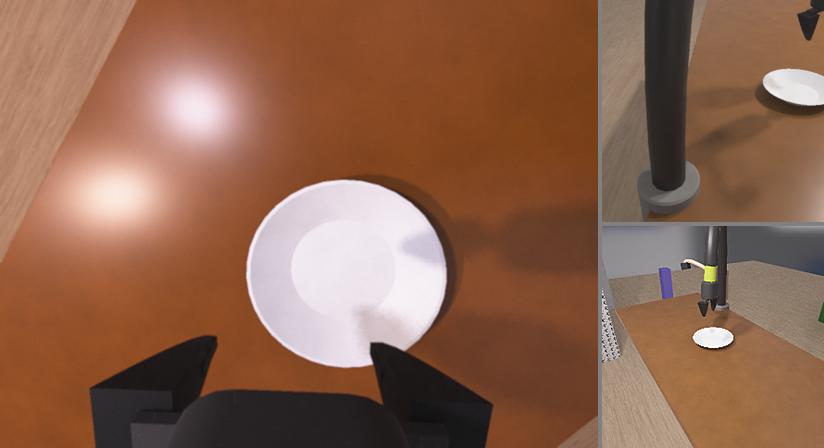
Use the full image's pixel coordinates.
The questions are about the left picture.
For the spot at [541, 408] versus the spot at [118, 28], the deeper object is the spot at [118, 28].
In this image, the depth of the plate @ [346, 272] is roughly 11.7 inches.
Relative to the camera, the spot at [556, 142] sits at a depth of 10.2 inches.
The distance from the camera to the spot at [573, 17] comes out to 9.4 inches.
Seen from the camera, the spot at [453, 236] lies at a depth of 11.1 inches.
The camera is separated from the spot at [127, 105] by 11.5 inches.
